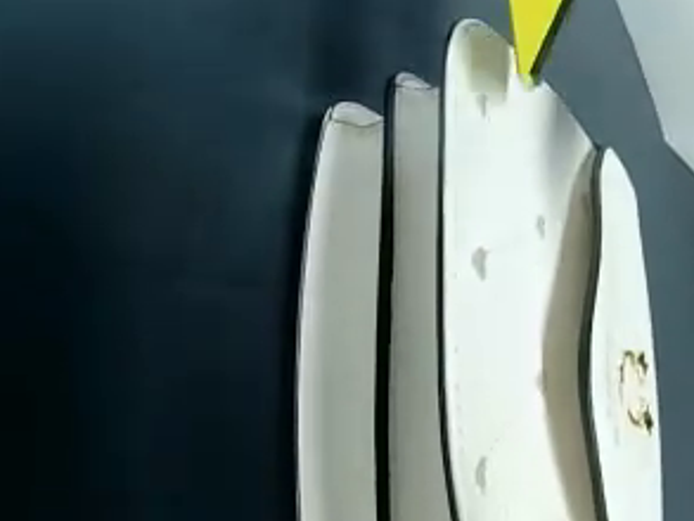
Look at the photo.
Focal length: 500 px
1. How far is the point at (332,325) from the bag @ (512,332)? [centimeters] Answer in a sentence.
The distance of the point at (332,325) from the bag @ (512,332) is about 5.7 centimeters.
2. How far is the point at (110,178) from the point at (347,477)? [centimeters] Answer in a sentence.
The distance of the point at (110,178) from the point at (347,477) is about 10.9 centimeters.
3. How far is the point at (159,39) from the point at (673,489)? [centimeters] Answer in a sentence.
The distance of the point at (159,39) from the point at (673,489) is about 36.8 centimeters.
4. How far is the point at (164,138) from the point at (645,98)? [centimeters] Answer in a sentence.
The distance of the point at (164,138) from the point at (645,98) is about 48.7 centimeters.
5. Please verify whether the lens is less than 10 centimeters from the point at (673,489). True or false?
False.
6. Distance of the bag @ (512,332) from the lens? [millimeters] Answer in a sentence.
The camera is separated from the bag @ (512,332) by 112 millimeters.
